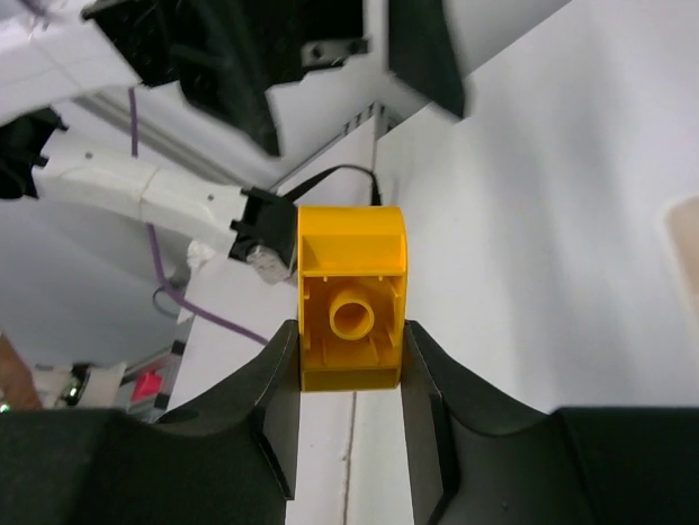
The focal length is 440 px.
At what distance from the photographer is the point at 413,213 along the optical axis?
546mm

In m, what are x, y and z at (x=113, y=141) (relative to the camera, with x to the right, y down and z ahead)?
(-0.412, -0.211, 0.780)

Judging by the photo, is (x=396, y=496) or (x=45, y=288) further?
(x=45, y=288)

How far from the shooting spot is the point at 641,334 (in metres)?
0.294

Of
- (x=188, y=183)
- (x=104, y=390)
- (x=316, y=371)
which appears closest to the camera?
(x=316, y=371)

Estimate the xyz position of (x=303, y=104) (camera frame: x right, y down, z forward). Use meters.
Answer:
(-0.082, -0.283, 0.796)

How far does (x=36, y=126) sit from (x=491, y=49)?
59.3cm

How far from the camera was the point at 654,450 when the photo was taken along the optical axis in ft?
0.103

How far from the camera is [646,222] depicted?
1.064ft

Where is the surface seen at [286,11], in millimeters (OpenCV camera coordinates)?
(-29, -114, 202)

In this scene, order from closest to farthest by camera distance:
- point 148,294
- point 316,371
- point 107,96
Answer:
point 316,371 → point 107,96 → point 148,294

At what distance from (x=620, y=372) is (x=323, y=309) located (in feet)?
0.850

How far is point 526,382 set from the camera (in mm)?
340

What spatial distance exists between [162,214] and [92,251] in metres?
0.880

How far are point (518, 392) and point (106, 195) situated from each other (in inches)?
16.90

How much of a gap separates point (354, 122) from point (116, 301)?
3.165 ft

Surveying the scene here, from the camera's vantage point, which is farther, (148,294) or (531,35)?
(148,294)

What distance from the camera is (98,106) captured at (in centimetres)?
72.5

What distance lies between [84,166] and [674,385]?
523 mm

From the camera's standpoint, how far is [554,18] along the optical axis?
0.511 meters

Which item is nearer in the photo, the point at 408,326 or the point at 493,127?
the point at 408,326

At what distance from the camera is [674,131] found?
33.9 centimetres

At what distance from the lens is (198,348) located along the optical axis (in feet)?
2.772
